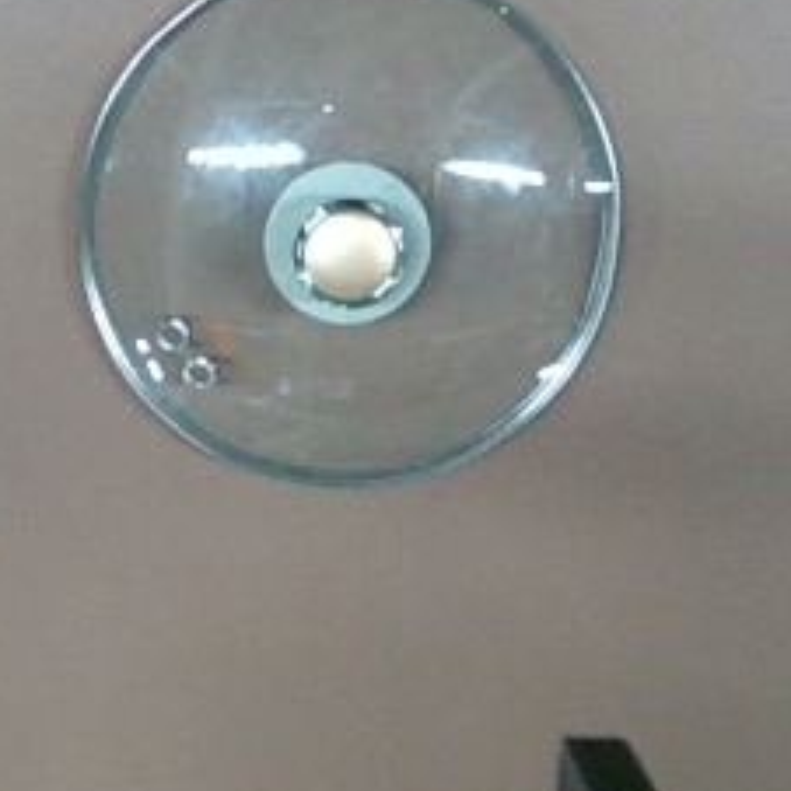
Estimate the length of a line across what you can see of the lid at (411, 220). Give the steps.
True span ≈ 23.9 cm
Endpoints: (82, 220), (617, 220)
Span in the image = 617 - 82 = 535 px
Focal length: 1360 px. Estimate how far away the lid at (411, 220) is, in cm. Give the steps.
Depth = focal length × true span / span in the image = 1360 × 23.9 / 535 = 60.8 cm
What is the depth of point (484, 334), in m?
0.616
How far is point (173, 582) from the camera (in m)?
0.643
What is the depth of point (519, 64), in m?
0.592
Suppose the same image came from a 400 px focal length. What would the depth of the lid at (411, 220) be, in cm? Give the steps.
Depth = focal length × true span / span in the image = 400 × 23.9 / 535 = 17.9 cm
